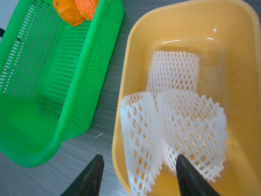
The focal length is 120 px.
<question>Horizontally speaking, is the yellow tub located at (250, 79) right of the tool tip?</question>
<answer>yes</answer>
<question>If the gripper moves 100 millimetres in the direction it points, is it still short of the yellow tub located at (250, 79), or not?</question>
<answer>no</answer>
